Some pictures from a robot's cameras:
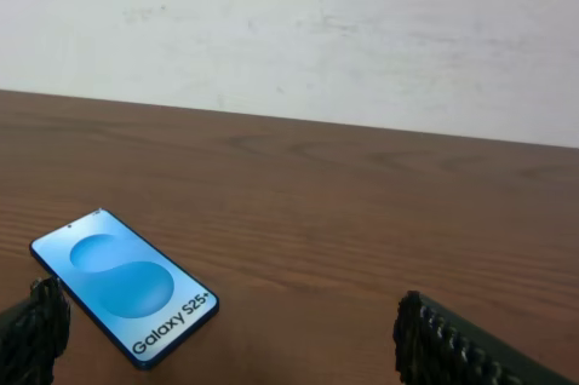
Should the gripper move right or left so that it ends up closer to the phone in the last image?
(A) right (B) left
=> (B) left
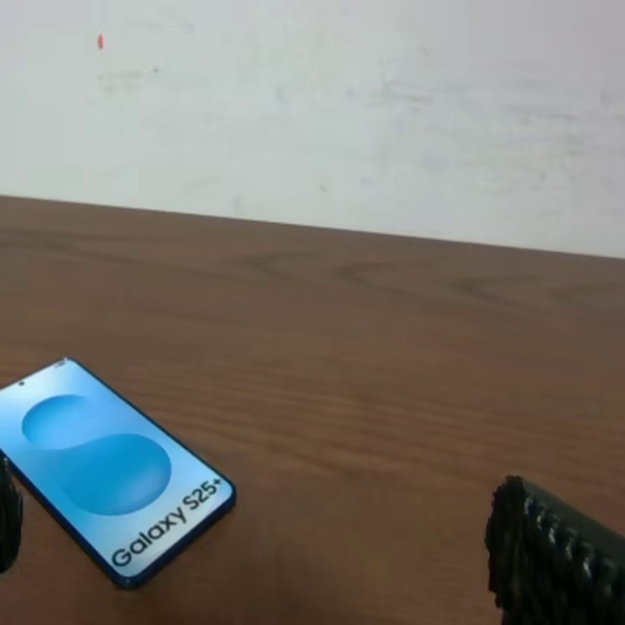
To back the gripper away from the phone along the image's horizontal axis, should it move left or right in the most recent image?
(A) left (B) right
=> (B) right
